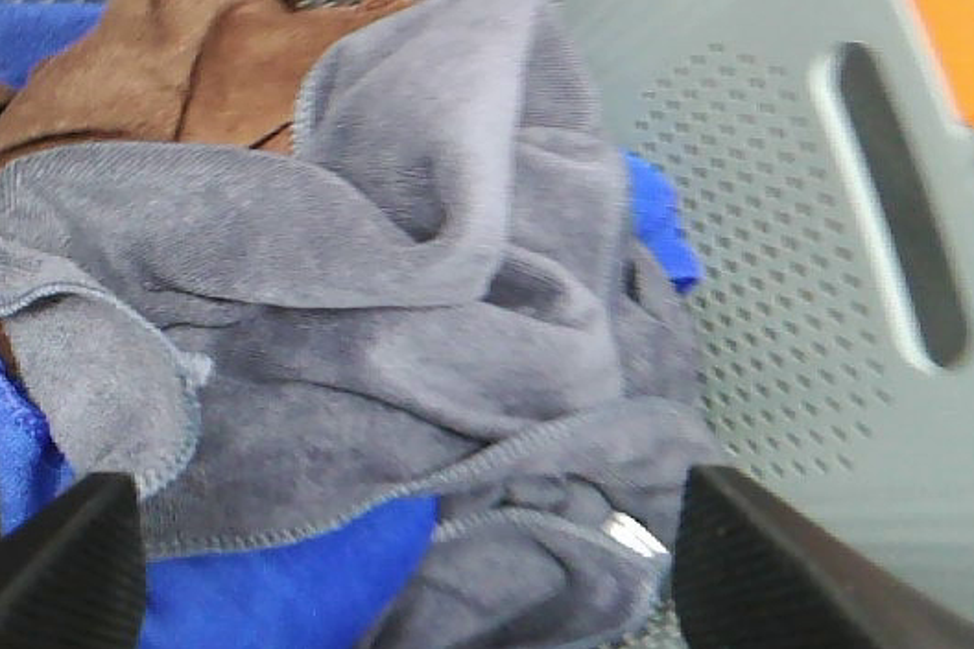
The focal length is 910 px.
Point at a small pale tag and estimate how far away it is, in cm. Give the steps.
Location: (633, 535)
Edge pixels: (609, 518), (657, 555)
Span in the image = sqrt((657 - 609)**2 + (555 - 518)**2) = 61 px
Physical span ~ 2.1 cm
Depth = focal length * physical span / span in the image = 910 * 2.1 / 61 = 31.3 cm
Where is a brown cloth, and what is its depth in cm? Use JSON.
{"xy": [137, 59], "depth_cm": 28.0}
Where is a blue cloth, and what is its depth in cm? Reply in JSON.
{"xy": [266, 614], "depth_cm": 25.6}
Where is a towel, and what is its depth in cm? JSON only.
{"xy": [377, 318], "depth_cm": 27.1}
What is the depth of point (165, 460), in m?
0.218
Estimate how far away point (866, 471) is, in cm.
32.3
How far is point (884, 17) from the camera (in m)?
0.306
